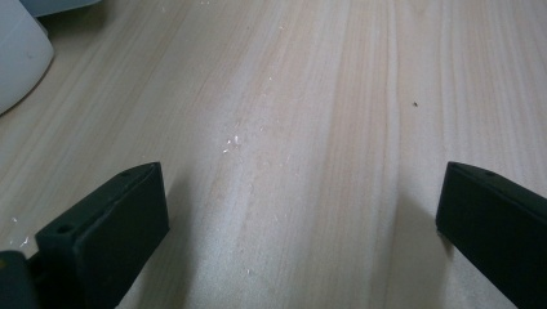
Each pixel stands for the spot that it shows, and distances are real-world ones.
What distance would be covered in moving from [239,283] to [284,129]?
2.35 inches

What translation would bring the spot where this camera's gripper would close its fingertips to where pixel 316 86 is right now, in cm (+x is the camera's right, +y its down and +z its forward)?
(1.0, -3.8, 1.1)

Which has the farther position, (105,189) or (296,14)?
(296,14)

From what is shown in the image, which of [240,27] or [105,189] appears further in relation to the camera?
[240,27]

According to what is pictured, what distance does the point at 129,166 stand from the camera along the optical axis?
0.107 meters

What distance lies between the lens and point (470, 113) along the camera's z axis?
0.118 meters

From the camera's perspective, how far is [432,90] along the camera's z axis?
0.124 metres

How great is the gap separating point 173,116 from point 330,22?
3.62 inches

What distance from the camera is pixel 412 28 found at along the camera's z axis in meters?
0.142

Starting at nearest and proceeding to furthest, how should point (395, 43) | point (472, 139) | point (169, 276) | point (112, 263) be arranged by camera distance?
point (112, 263), point (169, 276), point (472, 139), point (395, 43)

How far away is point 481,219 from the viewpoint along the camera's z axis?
65 millimetres

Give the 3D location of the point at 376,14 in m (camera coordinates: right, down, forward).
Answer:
(0.054, -0.074, 0.146)

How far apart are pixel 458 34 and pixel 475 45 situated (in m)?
0.010

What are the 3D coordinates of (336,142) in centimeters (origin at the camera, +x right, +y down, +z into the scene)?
(2.5, -0.5, 11.2)

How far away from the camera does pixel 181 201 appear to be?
0.332ft

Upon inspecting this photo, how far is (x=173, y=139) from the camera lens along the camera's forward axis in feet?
0.369

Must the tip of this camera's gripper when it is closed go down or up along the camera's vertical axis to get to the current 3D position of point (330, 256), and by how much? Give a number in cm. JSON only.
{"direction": "down", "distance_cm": 2.7}

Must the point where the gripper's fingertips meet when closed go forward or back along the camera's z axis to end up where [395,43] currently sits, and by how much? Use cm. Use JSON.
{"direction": "forward", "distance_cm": 2.3}

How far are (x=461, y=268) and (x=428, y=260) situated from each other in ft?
0.034

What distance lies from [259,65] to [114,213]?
92 millimetres

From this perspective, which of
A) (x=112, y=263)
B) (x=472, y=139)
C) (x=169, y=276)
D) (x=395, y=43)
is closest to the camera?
(x=112, y=263)

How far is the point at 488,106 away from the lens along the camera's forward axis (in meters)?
0.120

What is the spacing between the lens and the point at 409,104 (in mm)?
121

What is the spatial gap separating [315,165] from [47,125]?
0.111m

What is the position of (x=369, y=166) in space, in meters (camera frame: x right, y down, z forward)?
(0.037, 0.005, 0.107)

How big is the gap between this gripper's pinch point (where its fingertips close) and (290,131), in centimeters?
1.7

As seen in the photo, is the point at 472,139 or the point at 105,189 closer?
the point at 105,189
